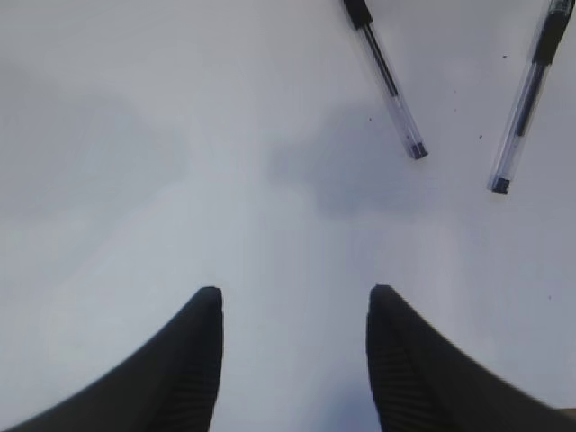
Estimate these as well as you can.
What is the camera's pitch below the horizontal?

roughly 83 deg

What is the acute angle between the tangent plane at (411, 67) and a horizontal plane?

roughly 0 deg

